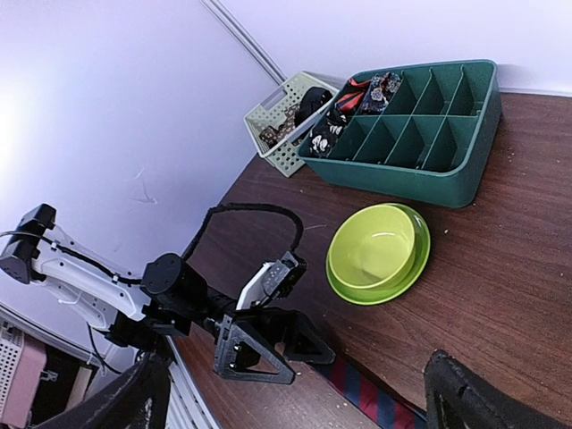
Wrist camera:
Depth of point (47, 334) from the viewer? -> 59.8 cm.
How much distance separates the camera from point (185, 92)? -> 72.9 cm.
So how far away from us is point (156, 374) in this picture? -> 8.7 cm.
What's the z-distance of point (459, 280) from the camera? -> 30.7 cm.
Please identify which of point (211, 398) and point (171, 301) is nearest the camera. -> Point (171, 301).
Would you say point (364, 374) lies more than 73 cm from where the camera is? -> No.
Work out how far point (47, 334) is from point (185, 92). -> 77.0 cm.
